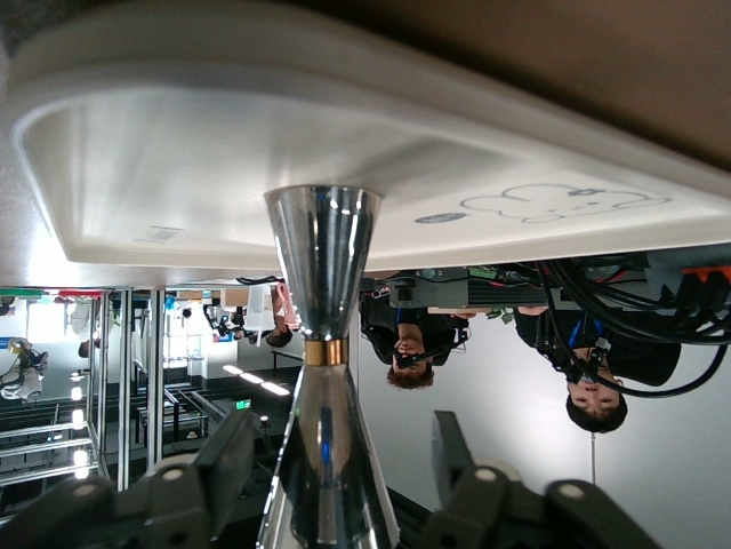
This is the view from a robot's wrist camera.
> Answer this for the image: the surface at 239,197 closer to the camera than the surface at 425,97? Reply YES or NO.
NO
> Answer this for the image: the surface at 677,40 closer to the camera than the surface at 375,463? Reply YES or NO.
YES
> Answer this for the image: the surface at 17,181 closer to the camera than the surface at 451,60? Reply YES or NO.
NO
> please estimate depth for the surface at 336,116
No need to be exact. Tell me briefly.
In camera coordinates, the surface at 336,116 has a depth of 78mm.
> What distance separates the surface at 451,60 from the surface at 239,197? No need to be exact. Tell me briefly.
The direct distance between the surface at 451,60 and the surface at 239,197 works out to 93mm.
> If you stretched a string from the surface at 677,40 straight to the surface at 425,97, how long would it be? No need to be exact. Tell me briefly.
From the surface at 677,40 to the surface at 425,97 it is 37mm.
